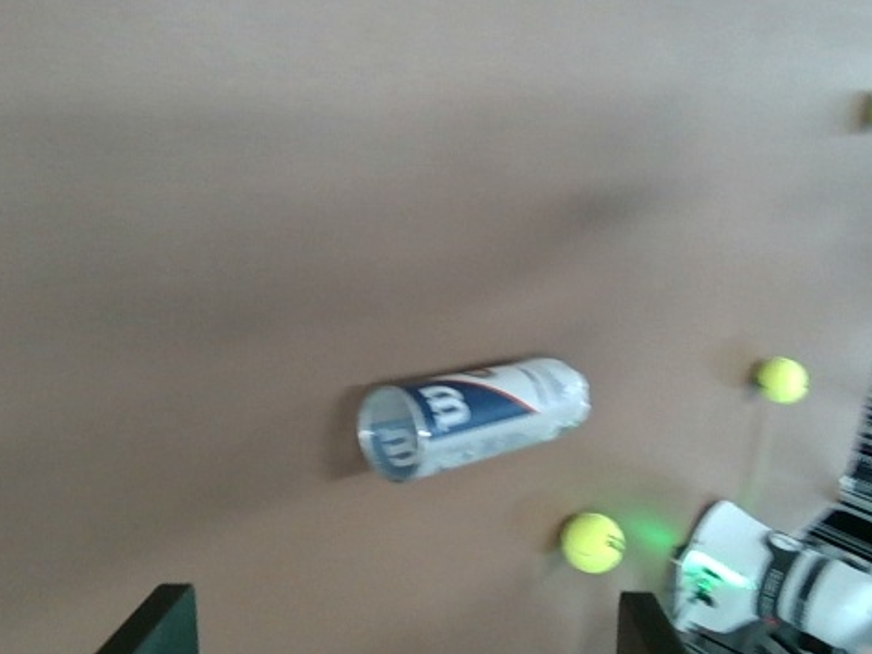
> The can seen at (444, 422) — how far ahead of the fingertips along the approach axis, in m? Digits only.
0.392
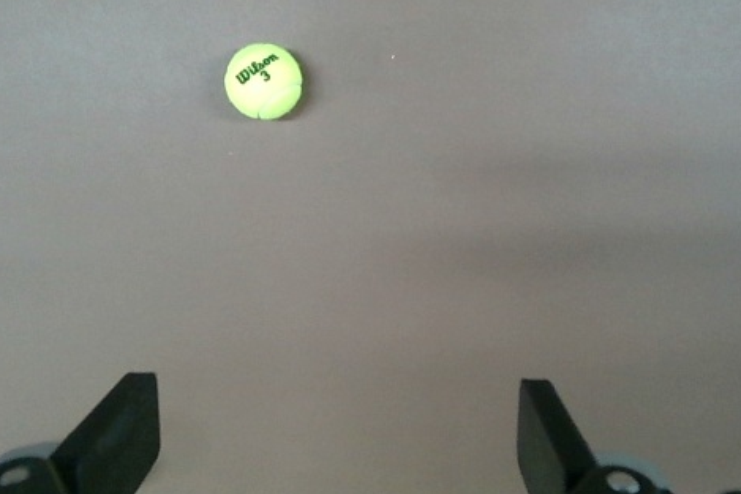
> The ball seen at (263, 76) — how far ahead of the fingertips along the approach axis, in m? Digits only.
0.380
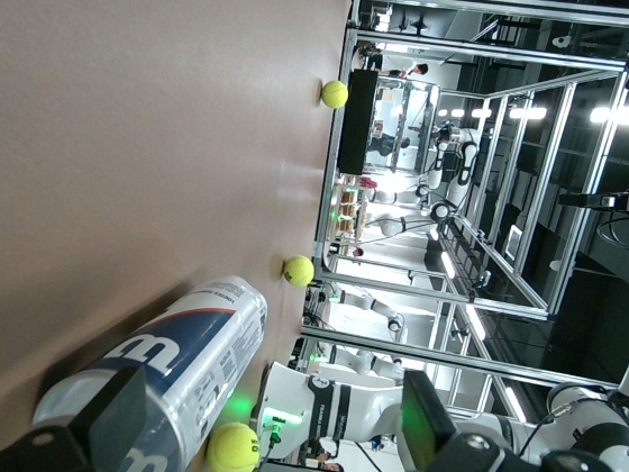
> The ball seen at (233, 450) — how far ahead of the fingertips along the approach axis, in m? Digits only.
0.345
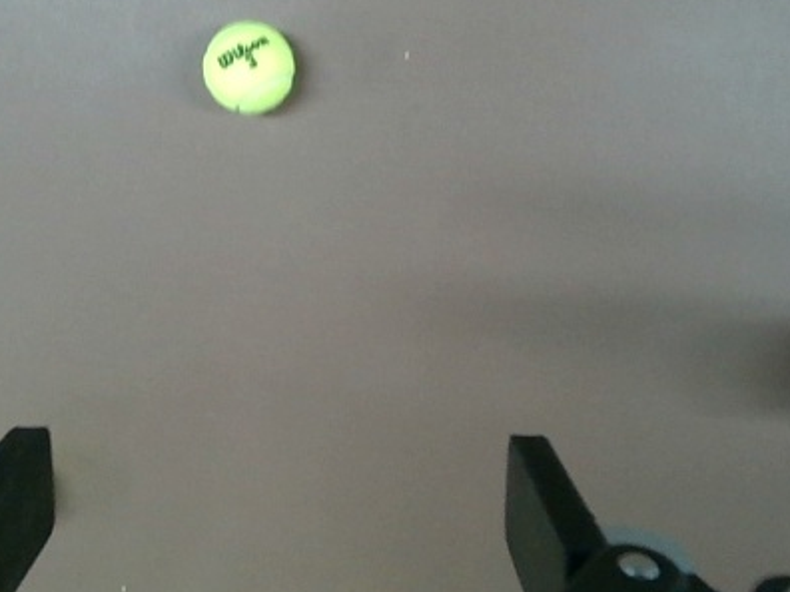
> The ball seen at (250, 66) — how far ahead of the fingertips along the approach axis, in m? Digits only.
0.411
